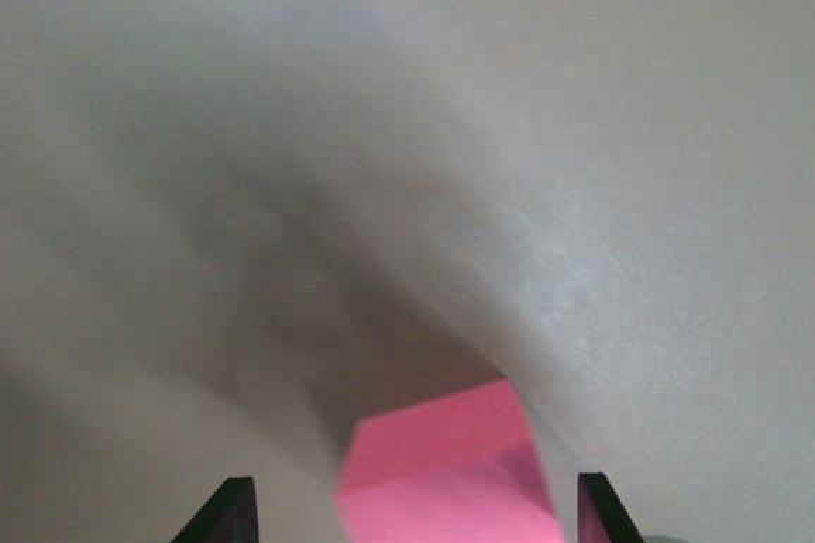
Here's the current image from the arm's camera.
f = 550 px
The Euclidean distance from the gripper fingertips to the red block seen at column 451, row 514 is 0.016 m.
